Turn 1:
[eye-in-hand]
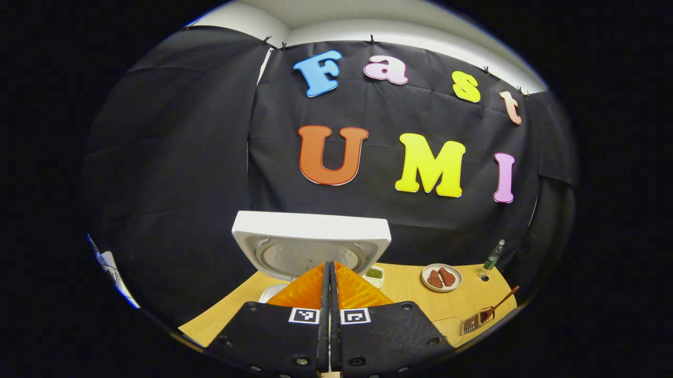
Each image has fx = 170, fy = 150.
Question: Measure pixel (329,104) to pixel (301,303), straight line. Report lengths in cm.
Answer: about 80.8 centimeters

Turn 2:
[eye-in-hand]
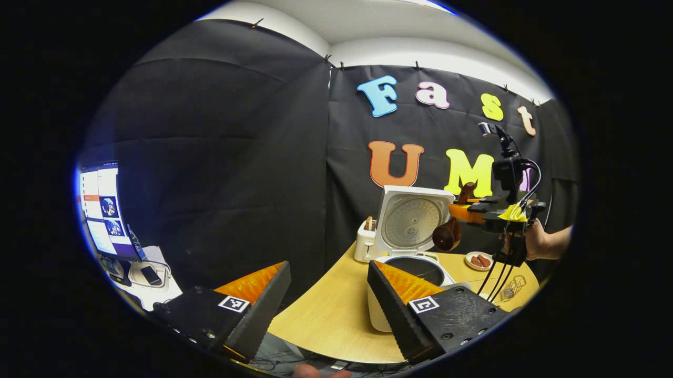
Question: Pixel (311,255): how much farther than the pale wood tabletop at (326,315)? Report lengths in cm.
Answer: about 60.0 centimeters

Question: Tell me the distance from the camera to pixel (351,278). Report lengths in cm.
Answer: about 53.9 centimeters

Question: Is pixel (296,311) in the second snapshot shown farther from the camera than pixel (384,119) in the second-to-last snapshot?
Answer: no

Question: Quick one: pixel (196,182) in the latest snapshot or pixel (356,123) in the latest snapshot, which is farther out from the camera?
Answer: pixel (356,123) in the latest snapshot

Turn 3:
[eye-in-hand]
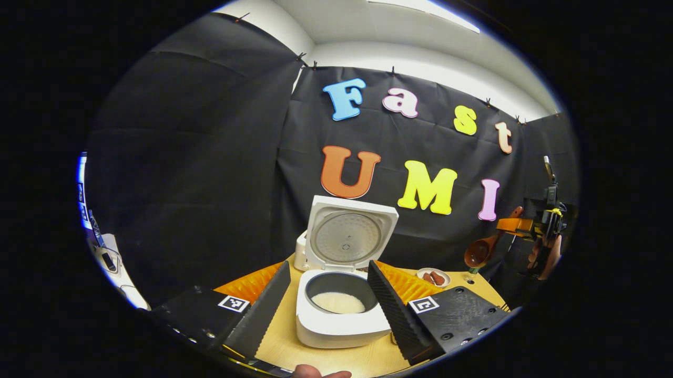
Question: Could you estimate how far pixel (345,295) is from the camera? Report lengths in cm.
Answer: about 43.2 centimeters

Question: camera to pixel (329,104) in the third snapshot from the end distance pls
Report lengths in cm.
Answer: about 68.4 centimeters

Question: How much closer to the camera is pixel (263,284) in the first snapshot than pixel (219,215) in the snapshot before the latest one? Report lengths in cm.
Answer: 8.3 centimeters

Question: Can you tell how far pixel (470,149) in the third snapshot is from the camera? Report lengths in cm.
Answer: about 75.0 centimeters

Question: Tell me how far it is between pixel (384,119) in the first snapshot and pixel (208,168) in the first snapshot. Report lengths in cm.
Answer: about 80.0 centimeters

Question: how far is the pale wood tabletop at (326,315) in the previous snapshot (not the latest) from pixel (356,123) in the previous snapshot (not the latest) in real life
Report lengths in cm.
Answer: about 104.5 centimeters

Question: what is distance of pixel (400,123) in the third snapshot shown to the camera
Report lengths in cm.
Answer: about 83.3 centimeters

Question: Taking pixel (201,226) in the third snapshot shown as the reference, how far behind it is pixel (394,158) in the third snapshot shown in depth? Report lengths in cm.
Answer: about 32.3 centimeters

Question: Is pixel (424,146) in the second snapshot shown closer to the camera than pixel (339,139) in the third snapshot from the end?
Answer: no

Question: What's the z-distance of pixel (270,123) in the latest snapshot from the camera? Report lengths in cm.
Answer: about 77.1 centimeters

